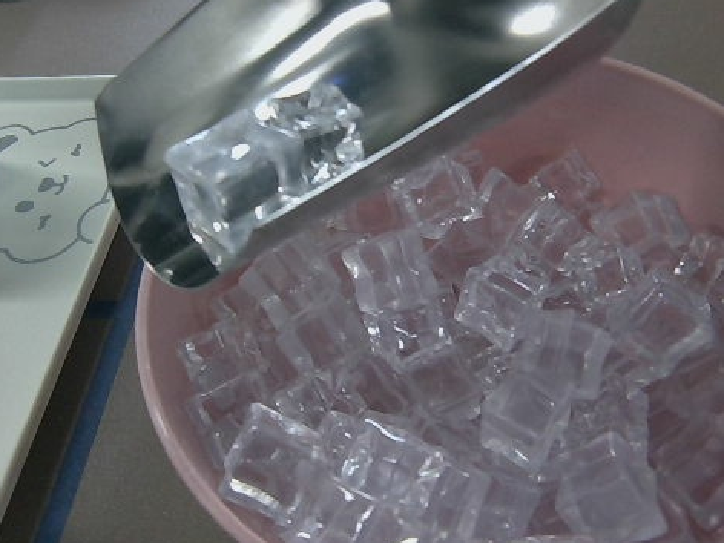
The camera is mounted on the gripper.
Prompt: Guess how far pixel (203, 539) is from the lens. Use a full sentence.
Response: The distance between the camera and pixel (203, 539) comes out to 259 millimetres.

Prompt: Estimate how far pixel (612, 289) lies from pixel (203, 539) in the physical scene. Use a full sentence.
Response: A straight line from pixel (203, 539) to pixel (612, 289) would be 170 millimetres long.

Prompt: I need to know if pixel (158, 445) is closer than 600 millimetres to the camera.
Response: yes

